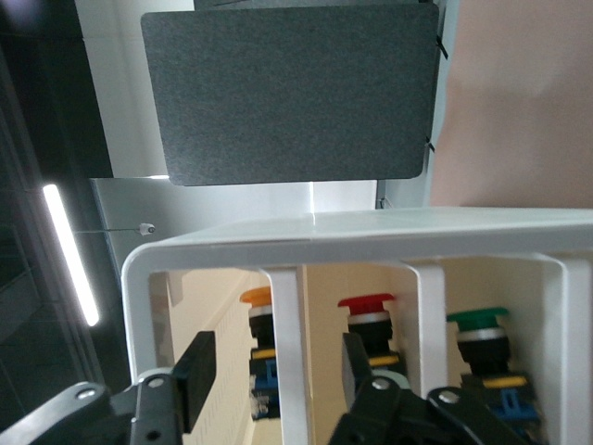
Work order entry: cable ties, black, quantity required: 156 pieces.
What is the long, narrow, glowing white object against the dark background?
It is a tube-shaped light fixture that is switched on.
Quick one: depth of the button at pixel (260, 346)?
22.2 cm.
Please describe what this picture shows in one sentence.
A black robotic gripper is positioned in front of a white compartmented container holding orange, red and green push buttons, with a dark grey panel and a lit tube light in the background.
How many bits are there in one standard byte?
Eight bits
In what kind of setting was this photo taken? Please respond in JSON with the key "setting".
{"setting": "indoor room"}
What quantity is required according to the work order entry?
156 pieces
